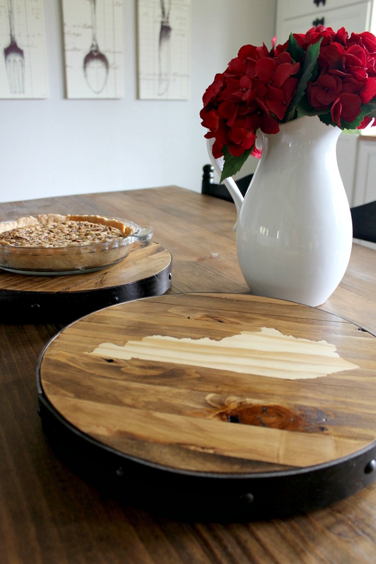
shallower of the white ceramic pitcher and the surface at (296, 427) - The surface at (296, 427).
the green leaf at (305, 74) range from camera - 97.3 cm.
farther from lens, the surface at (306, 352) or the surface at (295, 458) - The surface at (306, 352).
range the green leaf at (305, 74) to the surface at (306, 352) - 36.0 cm.
